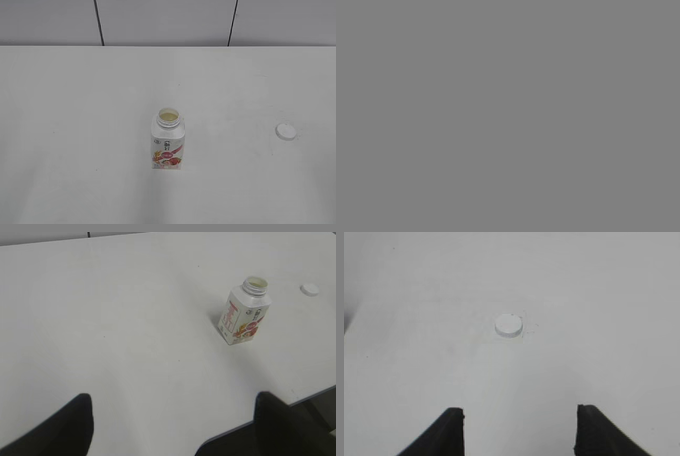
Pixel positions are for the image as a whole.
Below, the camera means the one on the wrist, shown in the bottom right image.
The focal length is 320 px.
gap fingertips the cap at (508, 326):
336 millimeters.
